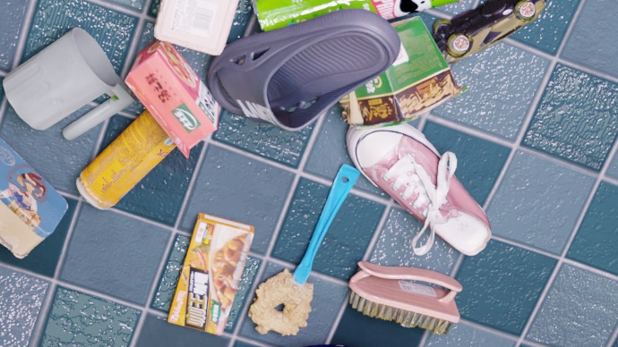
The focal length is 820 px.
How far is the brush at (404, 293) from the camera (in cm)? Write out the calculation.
Edge pixels: (348, 285), (458, 310)
Physical span across the view ≈ 14.7 cm
Span in the image = √((458 − 348)² + (310 − 285)²) = 113 px
Depth = focal length × physical span / span in the image = 820 × 14.7 / 113 = 106.7 cm
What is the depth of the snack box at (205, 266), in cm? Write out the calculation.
Edge pixels: (227, 219), (194, 328)
Physical span across the view ≈ 14.9 cm
Span in the image = √((227 − 194)² + (328 − 219)²) = 114 px
Depth = focal length × physical span / span in the image = 820 × 14.9 / 114 = 107.2 cm
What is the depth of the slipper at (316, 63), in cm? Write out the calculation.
Edge pixels: (212, 95), (401, 43)
Physical span across the view ≈ 21.7 cm
Span in the image = √((401 − 212)² + (95 − 43)²) = 196 px
Depth = focal length × physical span / span in the image = 820 × 21.7 / 196 = 90.8 cm
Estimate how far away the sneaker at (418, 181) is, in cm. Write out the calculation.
Edge pixels: (381, 126), (471, 256)
Physical span across the view ≈ 19.5 cm
Span in the image = √((471 − 381)² + (256 − 126)²) = 158 px
Depth = focal length × physical span / span in the image = 820 × 19.5 / 158 = 101.2 cm
